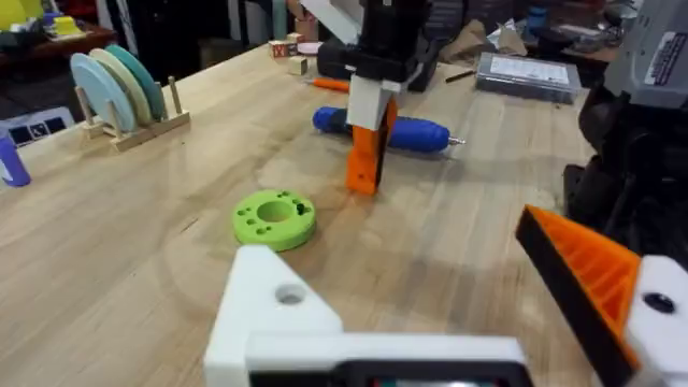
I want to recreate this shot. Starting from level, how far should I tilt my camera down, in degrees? 36
